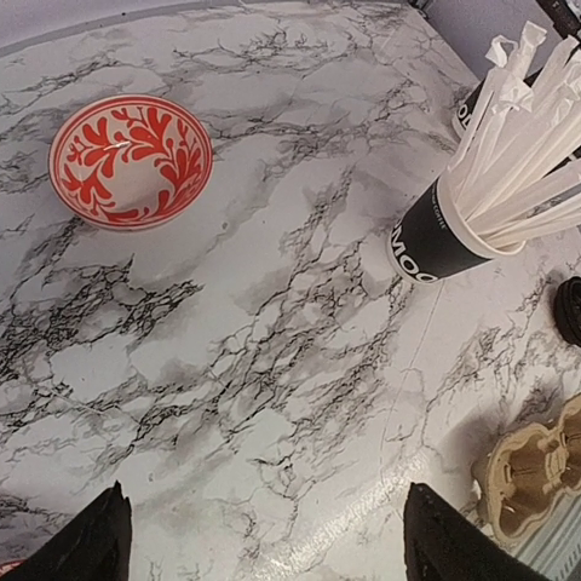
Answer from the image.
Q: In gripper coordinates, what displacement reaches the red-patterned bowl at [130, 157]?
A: Left 11 cm, up 6 cm, forward 26 cm.
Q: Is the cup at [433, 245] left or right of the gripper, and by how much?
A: Right 13 cm.
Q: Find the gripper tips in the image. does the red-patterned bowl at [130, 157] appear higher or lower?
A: Higher.
